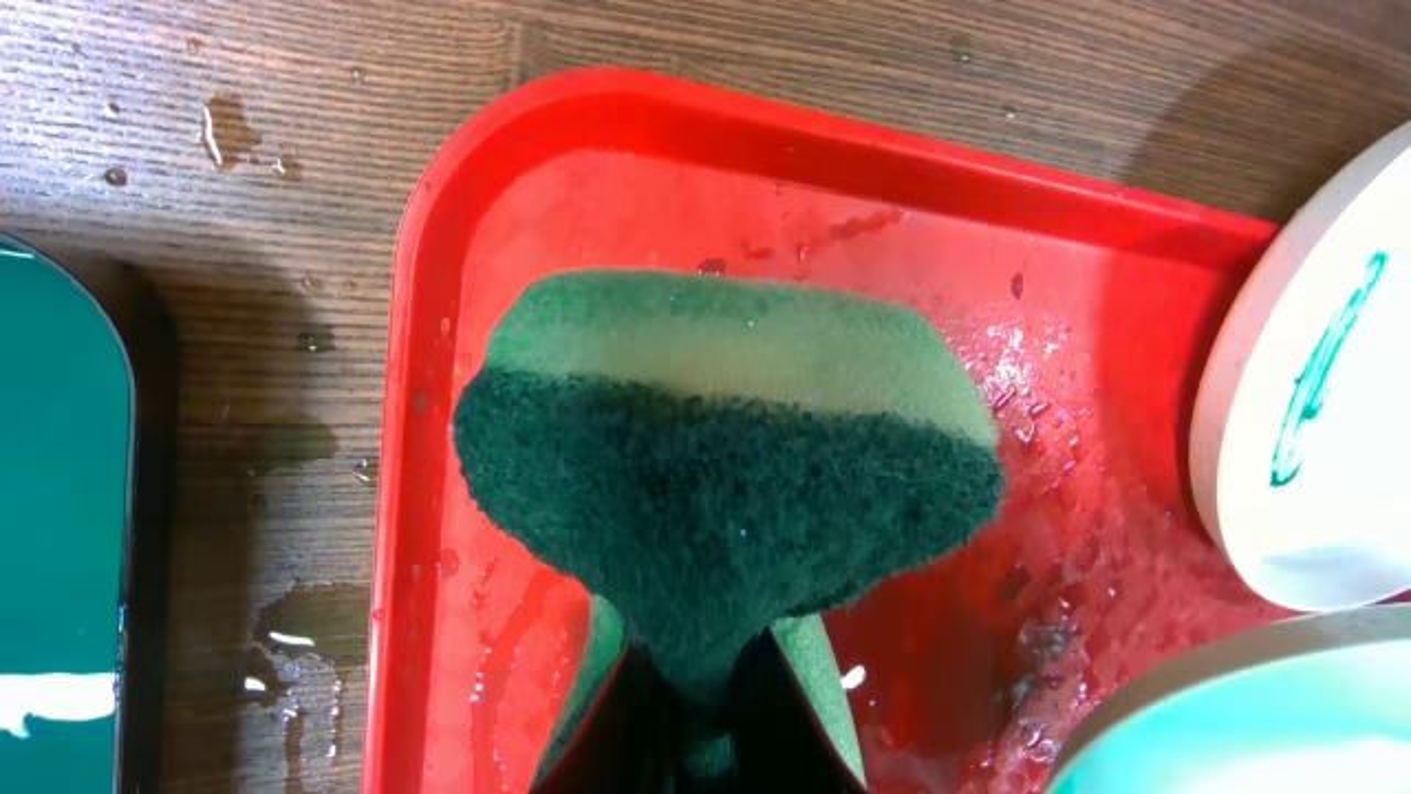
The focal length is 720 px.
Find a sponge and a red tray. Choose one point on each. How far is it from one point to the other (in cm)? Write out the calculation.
Sponge: at (728, 428), depth ≈ 6.9 cm
Red tray: at (633, 168), depth ≈ 16.9 cm
Gap across the image ≈ 6.0 cm
Depth gap = 16.9 - 6.9 = 10.0 cm
Straight-line distance = sqrt(gap across the image^2 + depth gap^2) = sqrt(6.0^2 + 10.0^2) = 11.7 cm
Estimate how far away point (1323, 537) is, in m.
0.273
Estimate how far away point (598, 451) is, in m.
0.070
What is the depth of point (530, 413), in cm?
7.1
